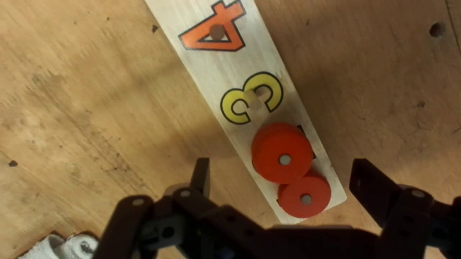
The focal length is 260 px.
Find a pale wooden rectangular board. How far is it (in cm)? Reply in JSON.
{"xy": [216, 68], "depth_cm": 16.9}
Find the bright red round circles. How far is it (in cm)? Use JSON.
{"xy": [268, 156], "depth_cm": 15.6}
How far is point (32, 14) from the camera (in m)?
0.16
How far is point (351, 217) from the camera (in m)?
0.21
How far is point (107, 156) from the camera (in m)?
0.19
